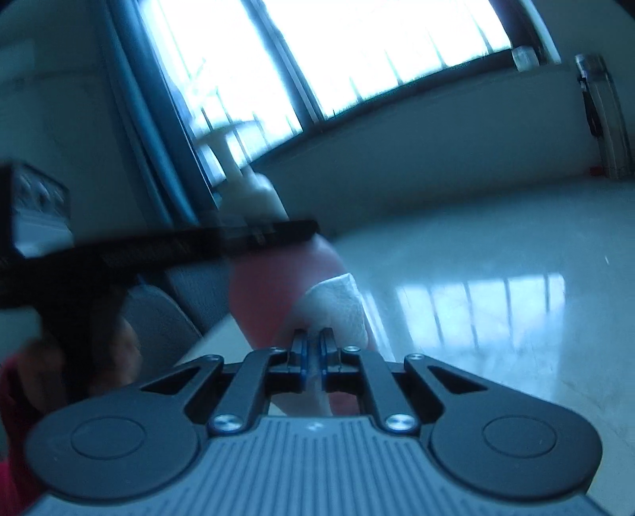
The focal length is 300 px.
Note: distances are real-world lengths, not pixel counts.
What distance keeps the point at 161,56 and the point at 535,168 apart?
159.2 centimetres

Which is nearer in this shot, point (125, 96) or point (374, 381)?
point (374, 381)

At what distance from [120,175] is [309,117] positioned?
89.4 centimetres

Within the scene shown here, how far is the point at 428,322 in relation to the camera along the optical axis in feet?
1.016

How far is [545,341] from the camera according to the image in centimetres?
20.2

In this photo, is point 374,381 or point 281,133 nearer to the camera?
point 374,381

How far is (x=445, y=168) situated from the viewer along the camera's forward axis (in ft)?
2.263

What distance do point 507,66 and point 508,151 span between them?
0.840 feet

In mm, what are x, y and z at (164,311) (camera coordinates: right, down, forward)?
(-439, 114, 738)

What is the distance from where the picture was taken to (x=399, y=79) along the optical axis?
2.473ft

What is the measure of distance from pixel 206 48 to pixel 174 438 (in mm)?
1470

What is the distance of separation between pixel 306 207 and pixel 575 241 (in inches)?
32.46

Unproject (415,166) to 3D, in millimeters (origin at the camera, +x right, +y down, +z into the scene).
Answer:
(248, -278, 733)

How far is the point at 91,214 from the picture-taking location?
39.76 inches

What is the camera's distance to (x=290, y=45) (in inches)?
33.33

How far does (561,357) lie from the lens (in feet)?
0.580

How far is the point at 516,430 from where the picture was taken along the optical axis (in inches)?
1.85

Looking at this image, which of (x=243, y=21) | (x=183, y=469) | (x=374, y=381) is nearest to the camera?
(x=183, y=469)

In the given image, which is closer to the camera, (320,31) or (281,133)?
(320,31)

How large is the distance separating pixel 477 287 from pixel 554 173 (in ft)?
1.629

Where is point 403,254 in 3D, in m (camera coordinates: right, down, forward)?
(0.140, -0.028, 0.505)

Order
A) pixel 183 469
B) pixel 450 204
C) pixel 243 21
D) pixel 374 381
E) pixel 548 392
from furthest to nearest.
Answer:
pixel 243 21 > pixel 450 204 > pixel 548 392 > pixel 374 381 > pixel 183 469

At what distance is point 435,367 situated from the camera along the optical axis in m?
0.082
